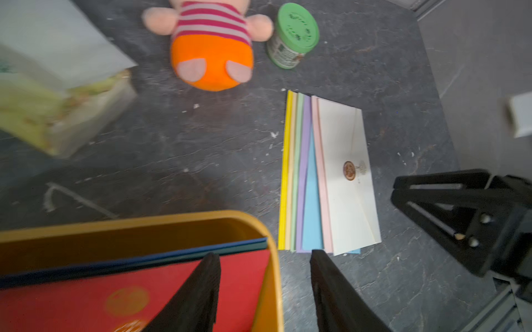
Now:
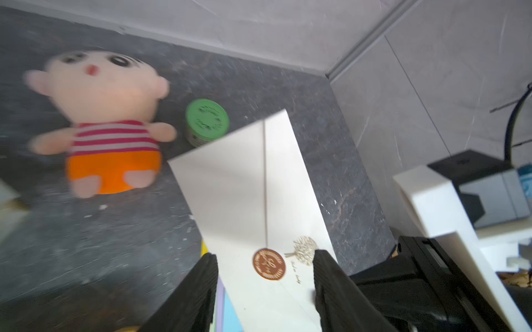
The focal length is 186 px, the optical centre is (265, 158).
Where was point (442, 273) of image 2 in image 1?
moved
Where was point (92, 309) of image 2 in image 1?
[192, 195]
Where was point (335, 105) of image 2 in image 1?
[421, 47]
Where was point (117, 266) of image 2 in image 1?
[210, 164]
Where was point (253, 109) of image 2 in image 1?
[334, 35]
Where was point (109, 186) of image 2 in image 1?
[211, 75]
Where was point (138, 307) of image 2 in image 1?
[229, 205]
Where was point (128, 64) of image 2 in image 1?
out of view
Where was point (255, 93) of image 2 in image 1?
[335, 17]
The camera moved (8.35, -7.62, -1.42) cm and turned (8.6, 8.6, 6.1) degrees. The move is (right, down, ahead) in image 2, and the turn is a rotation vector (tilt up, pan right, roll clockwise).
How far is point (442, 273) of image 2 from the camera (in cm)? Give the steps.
Same point in image 1: it moved, so can't triangulate
Depth by eye ≈ 12.5 cm
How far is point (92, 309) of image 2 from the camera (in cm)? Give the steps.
Same point in image 1: (192, 195)
Lens distortion: small, but non-square pixels can throw off triangulation
Depth by eye ≈ 20.8 cm
